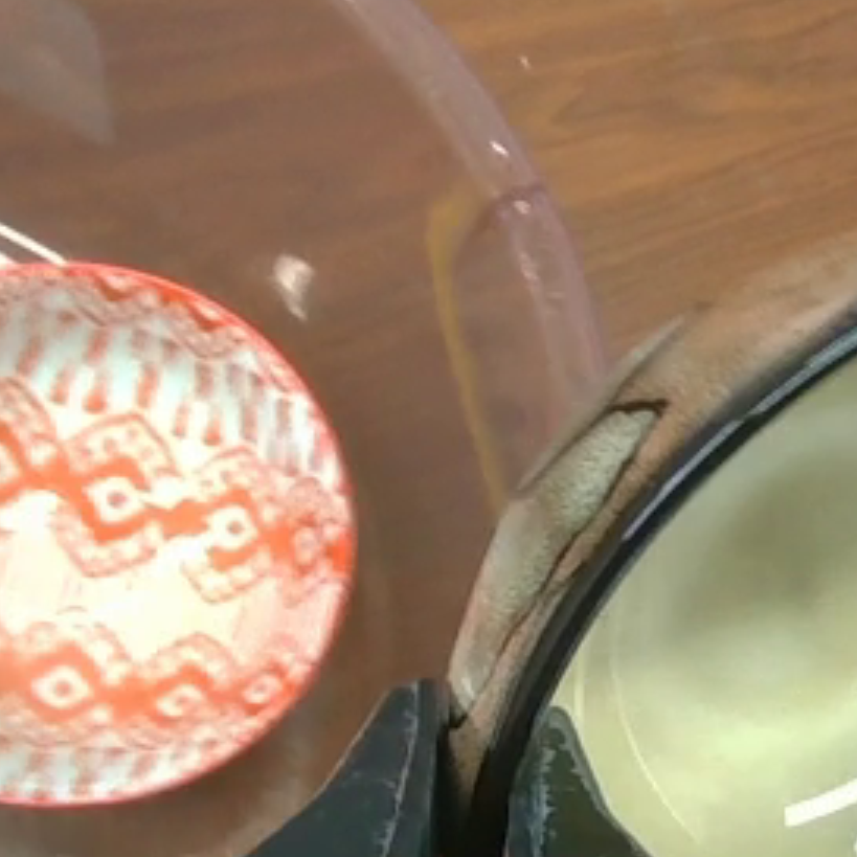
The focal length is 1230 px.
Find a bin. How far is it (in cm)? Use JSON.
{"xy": [503, 215], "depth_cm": 23.7}
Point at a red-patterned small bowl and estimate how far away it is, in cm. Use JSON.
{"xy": [64, 528], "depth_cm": 30.5}
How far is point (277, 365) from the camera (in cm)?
28.1
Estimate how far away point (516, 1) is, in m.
0.442
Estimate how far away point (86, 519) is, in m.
0.307
